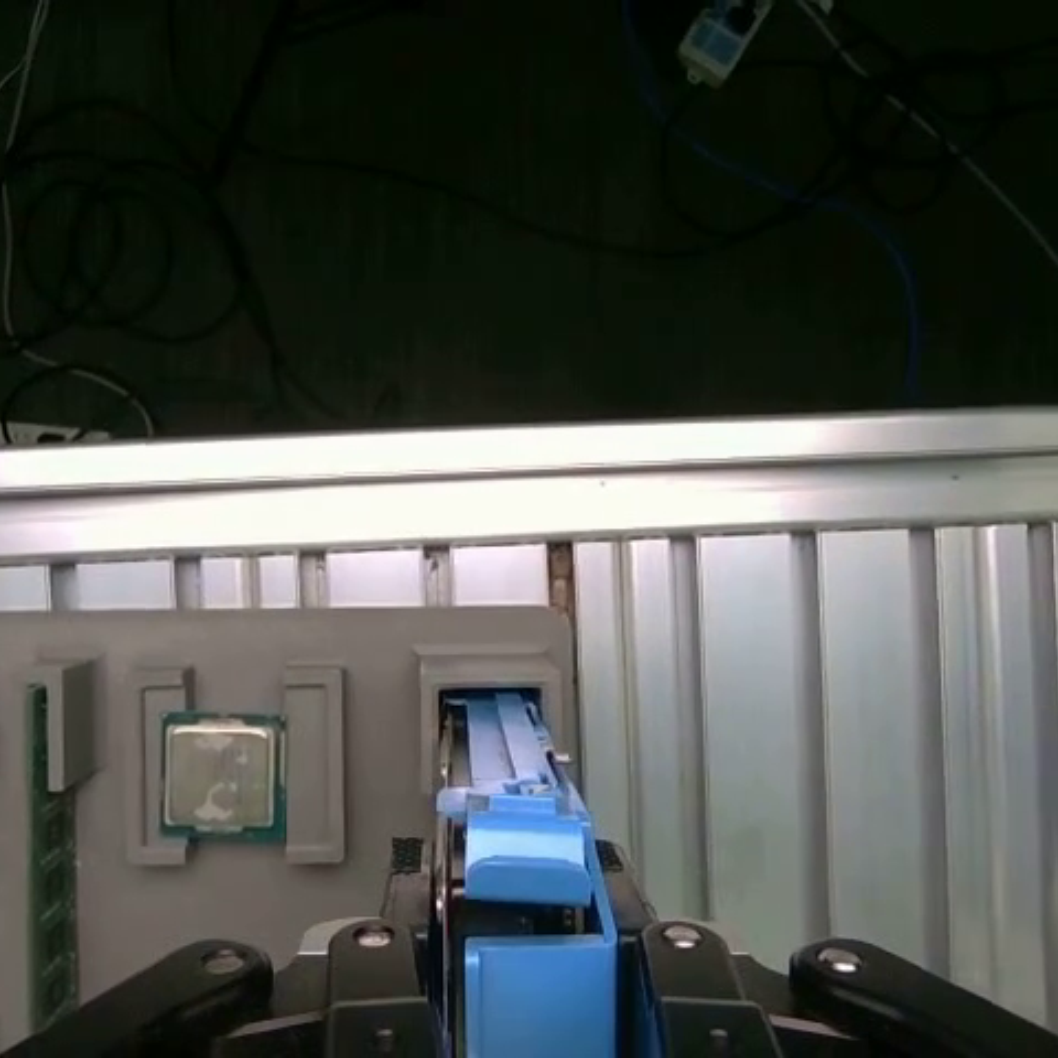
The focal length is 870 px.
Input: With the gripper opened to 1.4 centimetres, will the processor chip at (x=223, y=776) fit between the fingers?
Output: No.
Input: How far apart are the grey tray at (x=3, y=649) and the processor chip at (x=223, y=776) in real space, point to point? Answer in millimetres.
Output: About 81 millimetres.
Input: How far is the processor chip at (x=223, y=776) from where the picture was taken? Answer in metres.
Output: About 0.259 metres.
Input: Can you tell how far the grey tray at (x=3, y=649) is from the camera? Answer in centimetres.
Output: About 26.9 centimetres.
